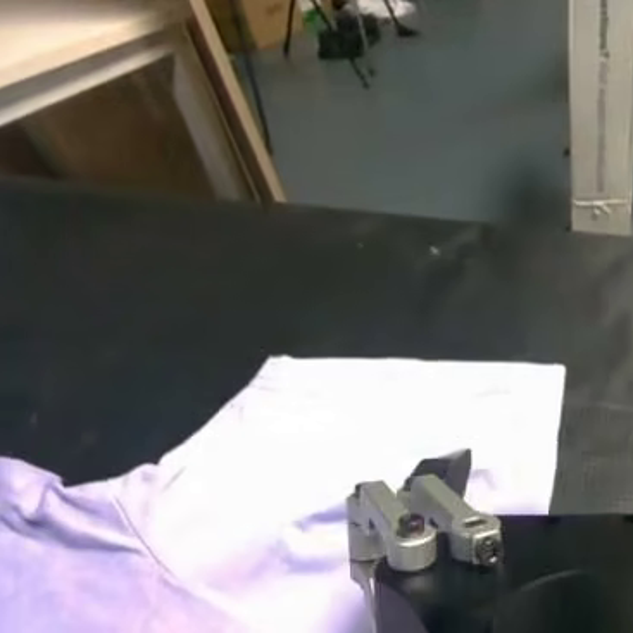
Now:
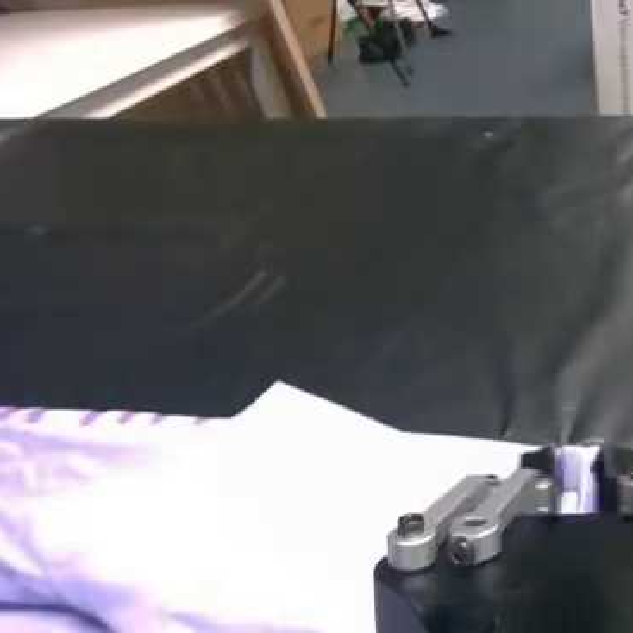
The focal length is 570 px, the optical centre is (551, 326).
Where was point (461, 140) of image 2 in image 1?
[396, 257]
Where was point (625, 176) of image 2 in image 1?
[614, 349]
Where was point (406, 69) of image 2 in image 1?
[367, 70]
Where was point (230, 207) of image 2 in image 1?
[53, 351]
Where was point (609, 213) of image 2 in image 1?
[593, 420]
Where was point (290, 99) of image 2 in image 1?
[220, 116]
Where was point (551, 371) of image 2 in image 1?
out of view
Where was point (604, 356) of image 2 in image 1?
out of view
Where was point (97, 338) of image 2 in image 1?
out of view
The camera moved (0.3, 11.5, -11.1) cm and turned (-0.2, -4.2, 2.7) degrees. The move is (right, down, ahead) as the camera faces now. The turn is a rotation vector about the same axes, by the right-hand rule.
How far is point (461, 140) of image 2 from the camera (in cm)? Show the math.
Match in image 1: (396, 257)
Lens distortion: small
Corrected for the turn = (396, 257) rotated by (0.2, 4.2, -2.7) degrees = (437, 262)
Shift in y = 262 - 140 = 122 px
Pixels from centre = 262 - 326 = -64 px
Depth = (focal length * move down - pixels from centre * move ahead) / shift = (570 * 11.5 - (-64) * (-11.1)) / 122 = (6555 - 710.4) / 122 = 5844.6 / 122 = 47.9 cm
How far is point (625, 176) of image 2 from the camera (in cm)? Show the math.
Match in image 1: (614, 349)
Lens distortion: small
Corrected for the turn = (614, 349) rotated by (0.2, 4.2, -2.7) degrees = (658, 343)
Shift in y = 343 - 176 = 167 px
Pixels from centre = 343 - 326 = 17 px
Depth = (focal length * move down - pixels from centre * move ahead) / shift = (570 * 11.5 - 17 * (-11.1)) / 167 = (6555 - (-188.7)) / 167 = 6743.7 / 167 = 40.4 cm
